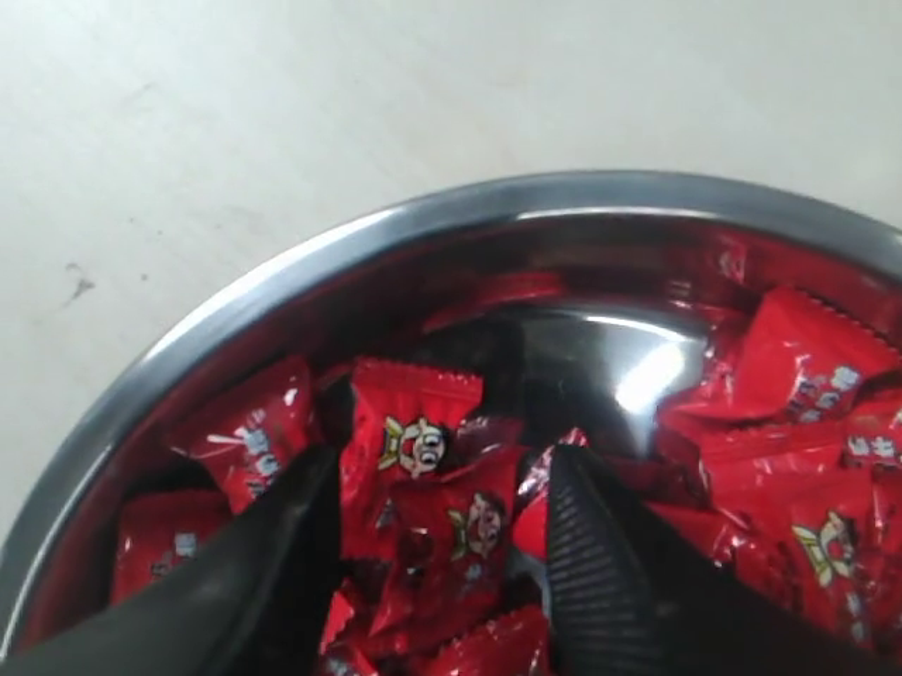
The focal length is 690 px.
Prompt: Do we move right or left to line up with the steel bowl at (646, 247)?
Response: Right

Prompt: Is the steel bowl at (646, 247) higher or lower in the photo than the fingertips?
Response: Higher

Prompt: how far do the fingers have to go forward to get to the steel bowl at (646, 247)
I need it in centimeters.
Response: 2.1 cm

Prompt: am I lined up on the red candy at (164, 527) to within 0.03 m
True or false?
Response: False

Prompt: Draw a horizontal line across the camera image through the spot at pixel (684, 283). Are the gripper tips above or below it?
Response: Below

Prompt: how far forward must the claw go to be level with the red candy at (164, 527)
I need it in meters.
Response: 0.012 m

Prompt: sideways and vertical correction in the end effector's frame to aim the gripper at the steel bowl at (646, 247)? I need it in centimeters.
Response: Right 3.7 cm, up 3.8 cm

